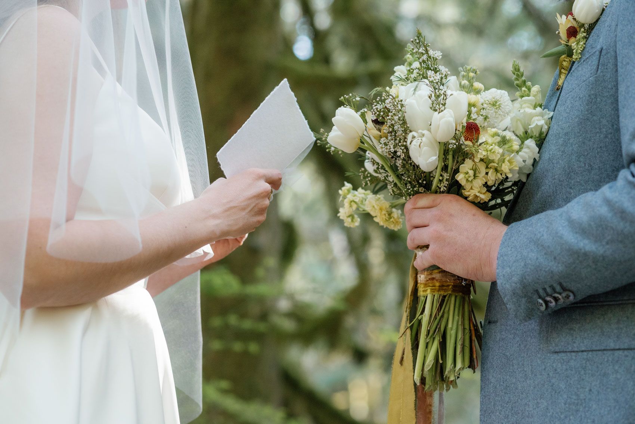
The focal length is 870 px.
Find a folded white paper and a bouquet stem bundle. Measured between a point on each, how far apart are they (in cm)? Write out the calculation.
Folded white paper: at (270, 136), depth ≈ 104.7 cm
Bouquet stem bundle: at (442, 328), depth ≈ 103.4 cm
Difference in the image plane ≈ 30.8 cm
Depth difference = 104.7 - 103.4 = 1.3 cm
Distance = √(difference in the image plane² + depth difference²) = √(30.8² + 1.3²) = 30.8 cm
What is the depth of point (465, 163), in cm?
99.0
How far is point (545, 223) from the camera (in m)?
0.90
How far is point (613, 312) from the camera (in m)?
0.89
